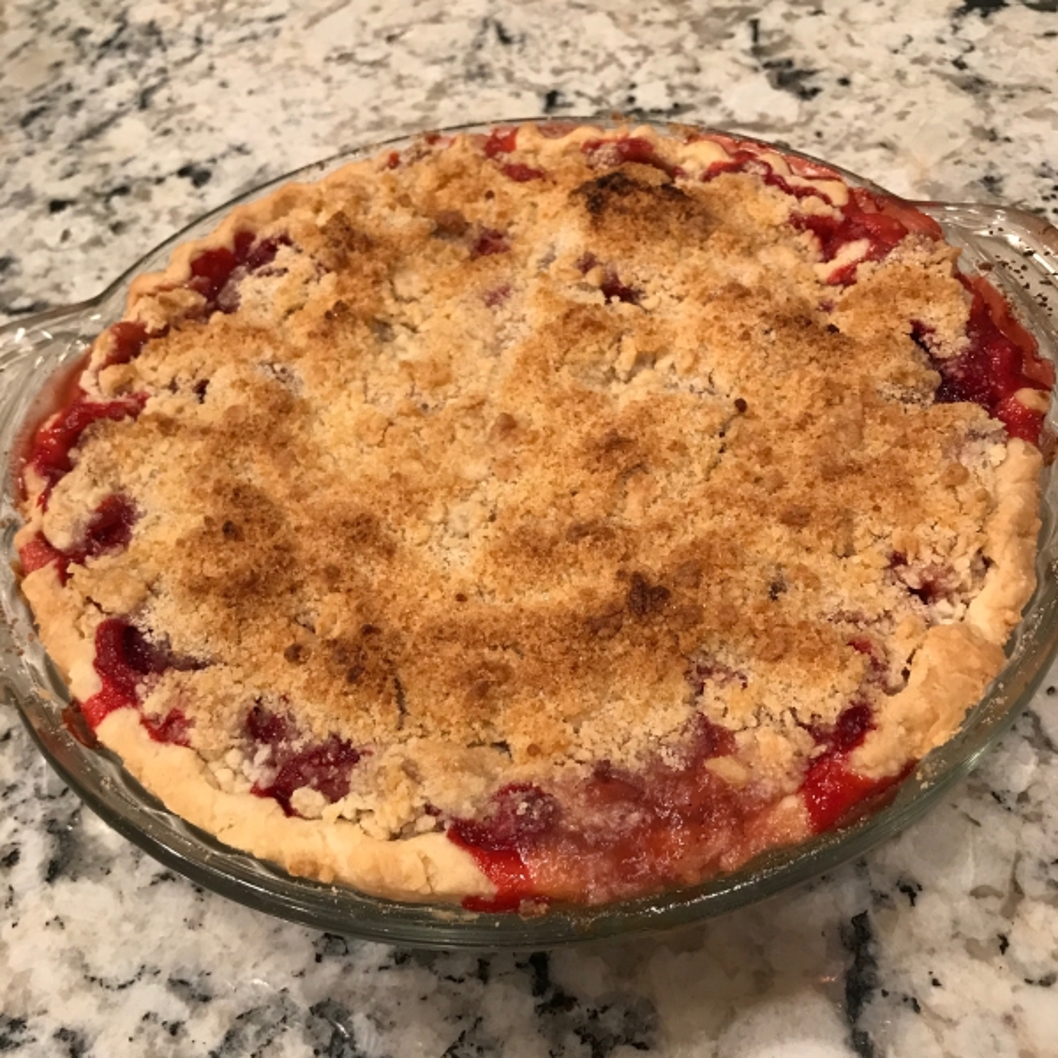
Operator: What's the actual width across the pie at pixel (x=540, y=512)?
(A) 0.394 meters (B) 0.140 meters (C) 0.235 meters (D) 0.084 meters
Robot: C
